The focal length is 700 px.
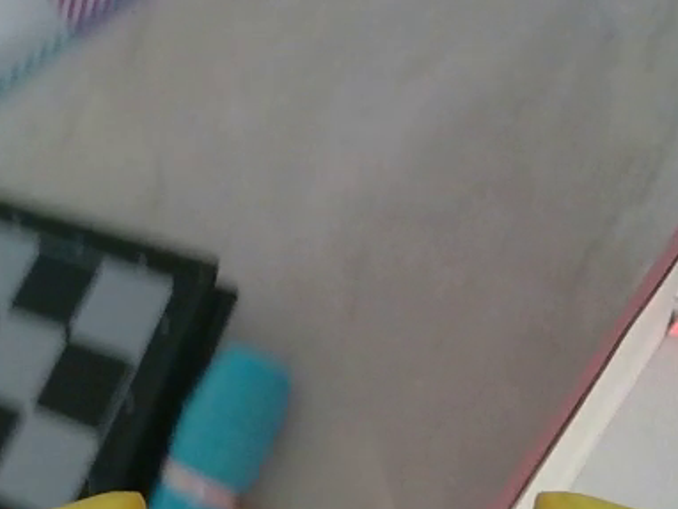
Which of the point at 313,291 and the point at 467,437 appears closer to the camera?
the point at 467,437

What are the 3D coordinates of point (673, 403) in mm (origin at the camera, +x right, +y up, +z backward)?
(161, -72, -333)

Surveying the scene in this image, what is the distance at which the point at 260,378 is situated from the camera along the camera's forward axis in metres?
0.32

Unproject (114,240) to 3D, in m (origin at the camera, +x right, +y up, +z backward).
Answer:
(-0.117, 0.007, -0.362)

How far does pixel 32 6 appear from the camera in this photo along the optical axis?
0.47m

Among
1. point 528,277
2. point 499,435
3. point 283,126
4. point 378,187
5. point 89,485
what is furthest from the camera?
point 283,126

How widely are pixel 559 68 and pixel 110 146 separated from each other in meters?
0.28

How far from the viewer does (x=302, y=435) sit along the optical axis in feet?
1.14

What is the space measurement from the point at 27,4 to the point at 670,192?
0.42 meters

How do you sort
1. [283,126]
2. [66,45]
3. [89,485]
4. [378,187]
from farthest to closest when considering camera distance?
[66,45]
[283,126]
[378,187]
[89,485]

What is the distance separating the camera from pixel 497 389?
0.35 m

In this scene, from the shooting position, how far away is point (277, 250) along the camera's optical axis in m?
0.39

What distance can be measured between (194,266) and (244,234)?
0.192ft

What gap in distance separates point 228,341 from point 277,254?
0.06 metres

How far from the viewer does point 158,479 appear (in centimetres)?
32.2

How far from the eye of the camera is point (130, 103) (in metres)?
0.45

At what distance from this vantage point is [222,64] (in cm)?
45.7

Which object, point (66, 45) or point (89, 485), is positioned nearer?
point (89, 485)

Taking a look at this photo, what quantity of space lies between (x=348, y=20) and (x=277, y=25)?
0.05 meters

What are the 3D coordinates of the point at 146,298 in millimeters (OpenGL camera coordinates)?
(-96, -22, -346)

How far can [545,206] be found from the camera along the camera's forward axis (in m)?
0.39

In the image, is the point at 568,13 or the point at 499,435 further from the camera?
the point at 568,13

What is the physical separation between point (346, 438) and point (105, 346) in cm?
12.7
